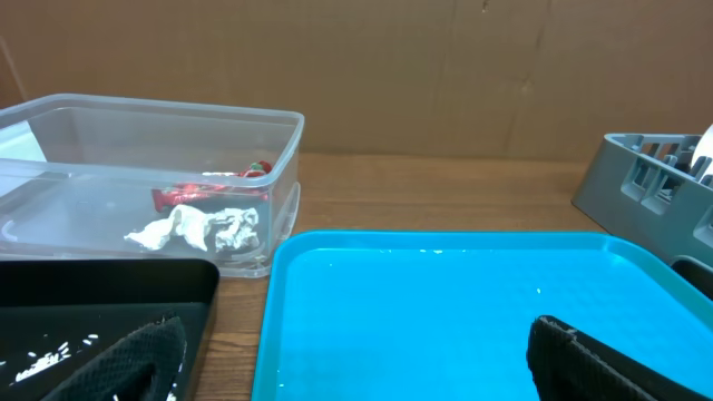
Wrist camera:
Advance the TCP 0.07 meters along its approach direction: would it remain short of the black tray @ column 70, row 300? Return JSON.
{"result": true}

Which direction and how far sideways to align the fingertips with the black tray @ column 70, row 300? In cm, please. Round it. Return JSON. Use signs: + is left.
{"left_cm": 23}

